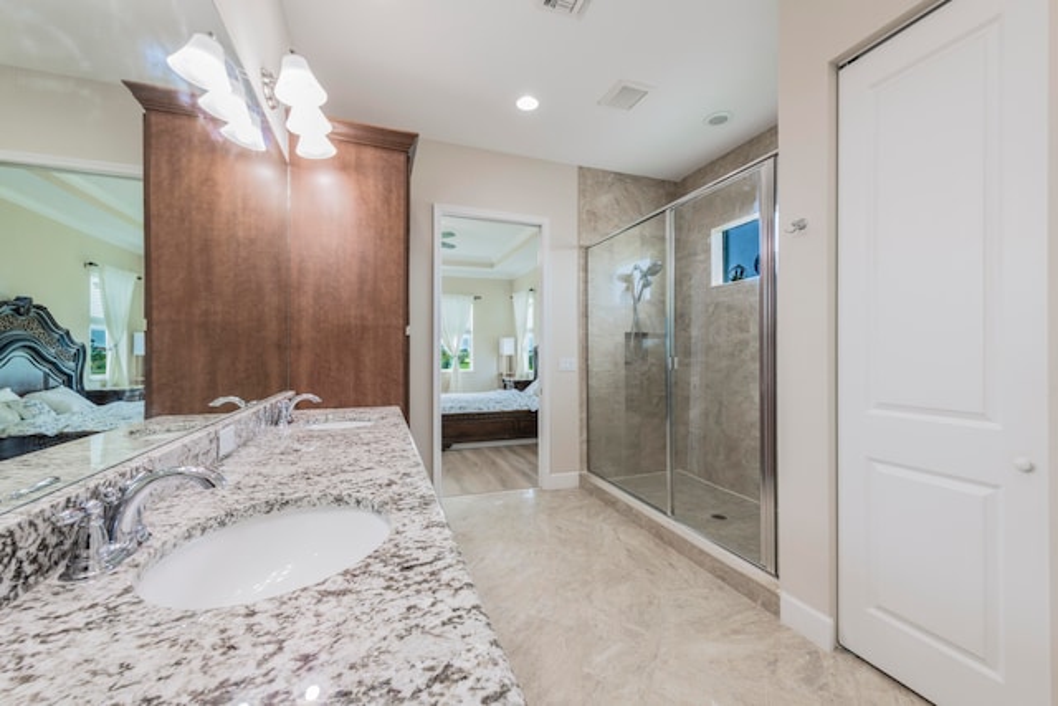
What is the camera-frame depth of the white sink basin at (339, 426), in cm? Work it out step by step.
Edges: (305, 427), (373, 423)
True span across the view ~ 29.6 cm
Span in pixels = sqrt((373 - 305)**2 + (427 - 423)**2) = 68 px
Focal length ~ 420 px
Depth = focal length * true span / span in pixels = 420 * 29.6 / 68 = 182.8 cm
